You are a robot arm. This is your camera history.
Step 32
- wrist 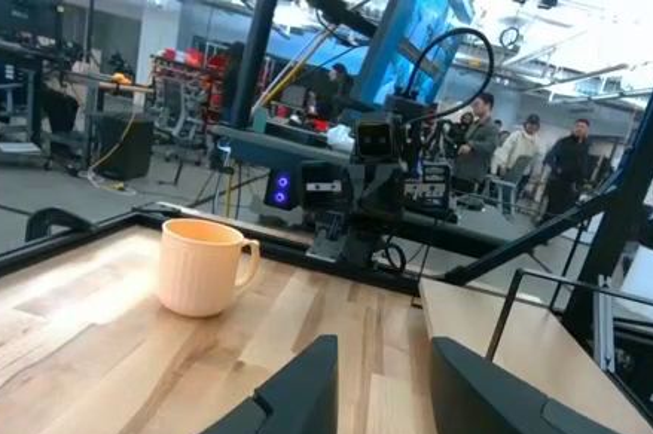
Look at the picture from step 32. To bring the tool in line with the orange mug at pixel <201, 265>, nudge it left.
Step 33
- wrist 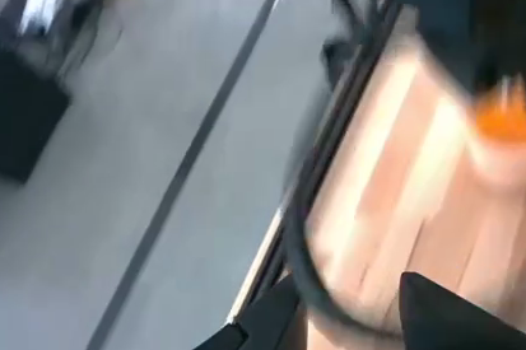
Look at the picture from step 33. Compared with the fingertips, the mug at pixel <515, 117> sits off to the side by 5.8 inches to the right.
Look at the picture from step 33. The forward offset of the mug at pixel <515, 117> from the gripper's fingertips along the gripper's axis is 9.4 inches.
